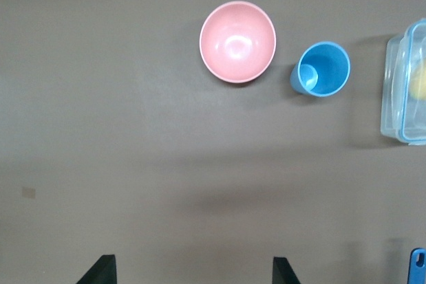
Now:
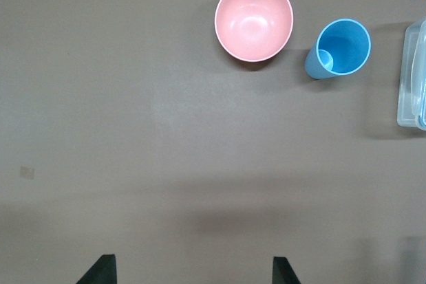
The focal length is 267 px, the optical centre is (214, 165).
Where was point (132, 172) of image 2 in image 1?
[129, 188]
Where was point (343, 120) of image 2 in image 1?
[328, 132]
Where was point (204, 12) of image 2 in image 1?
[190, 32]
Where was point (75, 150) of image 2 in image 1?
[73, 170]
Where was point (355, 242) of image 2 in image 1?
[343, 245]
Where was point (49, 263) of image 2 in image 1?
[56, 275]
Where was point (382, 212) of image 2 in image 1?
[368, 217]
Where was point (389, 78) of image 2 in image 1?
[372, 89]
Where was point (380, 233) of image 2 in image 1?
[366, 236]
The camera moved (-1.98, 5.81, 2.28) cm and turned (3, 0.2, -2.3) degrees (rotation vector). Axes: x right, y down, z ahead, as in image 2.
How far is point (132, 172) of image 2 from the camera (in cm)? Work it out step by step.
Match in image 1: (129, 188)
Lens distortion: small
Corrected for the turn = (129, 188) rotated by (-3, -0.2, 2.3) degrees = (126, 199)
Shift in y = 199 - 172 = 27 px
Pixels from centre = 199 - 165 = 34 px
Depth = (focal length * move down - pixels from centre * move ahead) / shift = (267 * 5.81 - 34 * 2.28) / 27 = (1551.27 - 77.52) / 27 = 1473.75 / 27 = 54.6 cm
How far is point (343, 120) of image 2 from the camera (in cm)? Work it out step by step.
Match in image 1: (328, 132)
Lens distortion: small
Corrected for the turn = (328, 132) rotated by (-3, -0.2, 2.3) degrees = (327, 151)
Shift in y = 151 - 120 = 31 px
Pixels from centre = 151 - 165 = -14 px
Depth = (focal length * move down - pixels from centre * move ahead) / shift = (267 * 5.81 - (-14) * 2.28) / 31 = (1551.27 - (-31.92)) / 31 = 1583.19 / 31 = 51.1 cm
